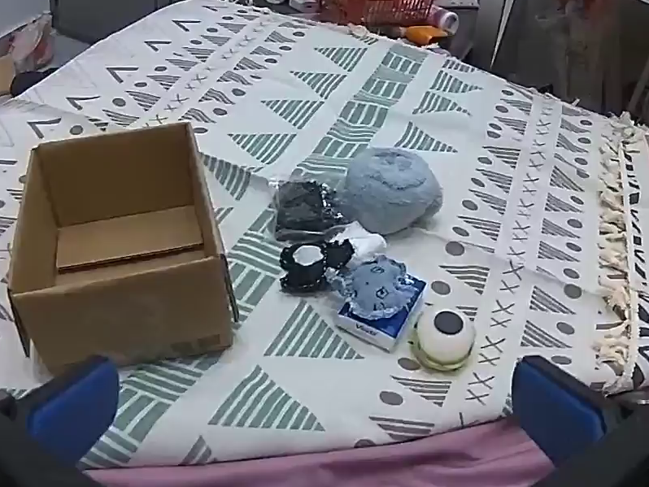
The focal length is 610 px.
Pulling a blind down over this picture from the top, which disappears first: the blue plush ball or the white eyeball toy?

the blue plush ball

If someone viewed this photo upside down, would the blue plush ball look lower than the white eyeball toy to them?

yes

Sweeping your eyes across from the right edge, would the white eyeball toy be seen after or before the midpoint?

before

